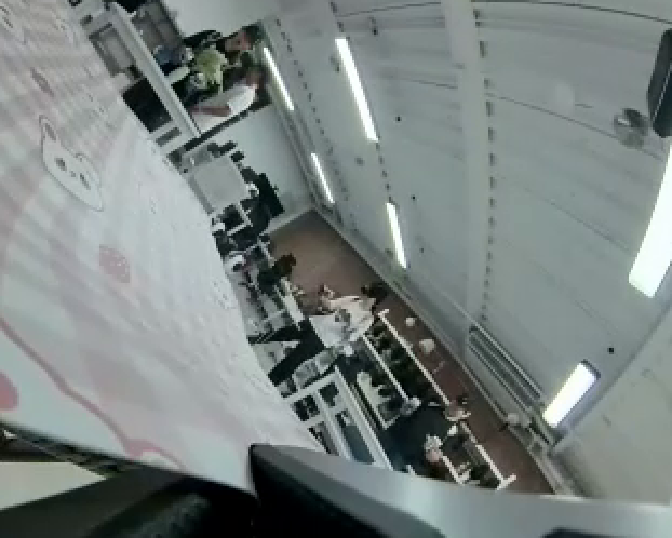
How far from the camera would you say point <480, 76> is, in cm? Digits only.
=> 219.7
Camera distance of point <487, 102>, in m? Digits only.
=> 2.329
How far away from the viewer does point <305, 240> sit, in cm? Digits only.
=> 428.4
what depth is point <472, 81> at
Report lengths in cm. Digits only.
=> 227.2
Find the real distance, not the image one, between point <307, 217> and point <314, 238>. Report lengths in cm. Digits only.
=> 31.1
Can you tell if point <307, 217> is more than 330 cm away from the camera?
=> Yes.
